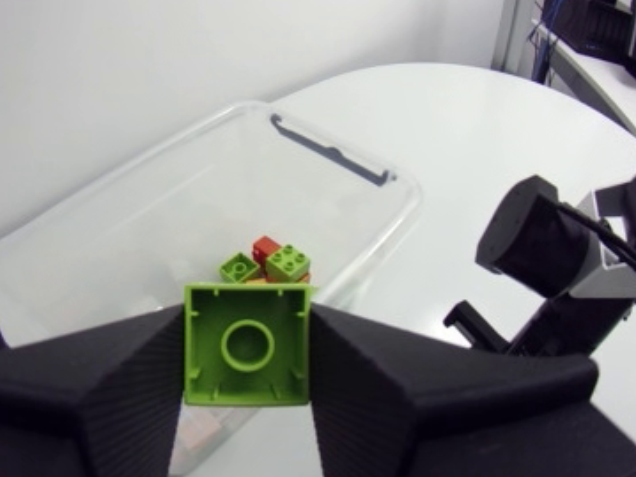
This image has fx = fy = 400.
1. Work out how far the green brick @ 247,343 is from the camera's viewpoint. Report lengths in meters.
Maybe 0.100 meters.
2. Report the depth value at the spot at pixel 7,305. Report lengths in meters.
Roughly 0.217 meters from the viewpoint.
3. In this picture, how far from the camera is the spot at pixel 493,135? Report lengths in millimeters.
I'd estimate 640 millimeters.
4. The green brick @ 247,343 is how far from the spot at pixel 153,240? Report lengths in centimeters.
It comes to 26.1 centimeters.
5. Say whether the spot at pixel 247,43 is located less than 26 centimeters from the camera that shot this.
No.
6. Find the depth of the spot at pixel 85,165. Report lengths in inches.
Roughly 19.6 inches from the viewpoint.
